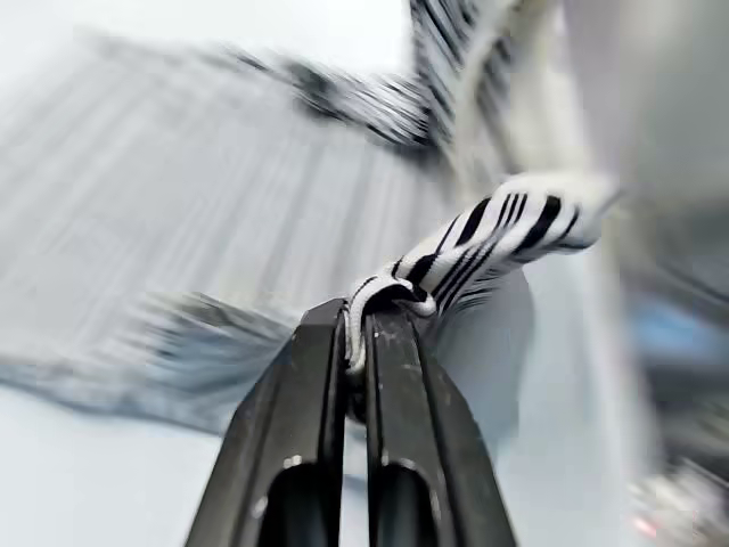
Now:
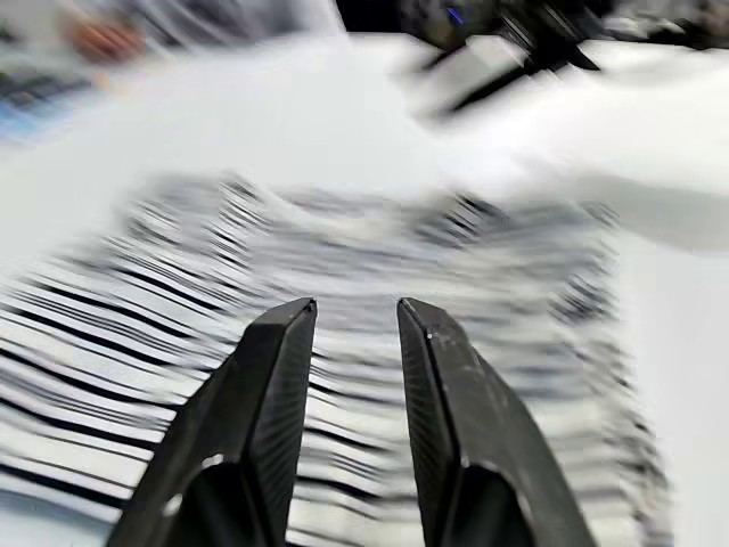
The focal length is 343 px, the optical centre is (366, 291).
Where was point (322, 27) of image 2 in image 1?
out of view
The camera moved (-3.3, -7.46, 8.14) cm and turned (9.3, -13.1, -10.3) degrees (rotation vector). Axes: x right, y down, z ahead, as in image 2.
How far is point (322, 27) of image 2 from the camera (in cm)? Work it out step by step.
In image 1: out of view, so can't triangulate
Depth by eye ≈ 85.3 cm
